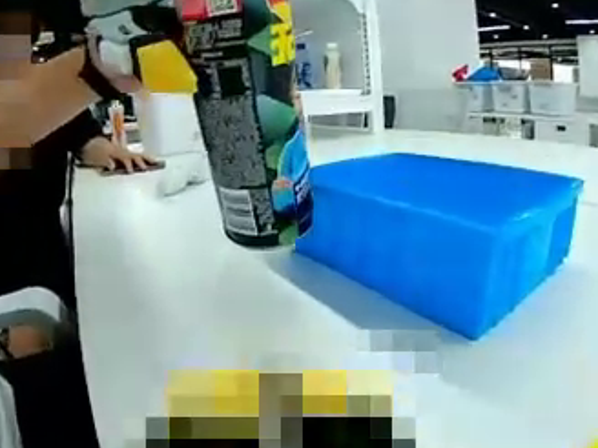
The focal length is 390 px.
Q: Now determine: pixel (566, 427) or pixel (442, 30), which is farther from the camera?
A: pixel (442, 30)
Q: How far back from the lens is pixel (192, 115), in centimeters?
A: 113.4
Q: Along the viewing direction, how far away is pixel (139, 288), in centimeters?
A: 30.5
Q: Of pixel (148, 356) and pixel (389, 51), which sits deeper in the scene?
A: pixel (389, 51)
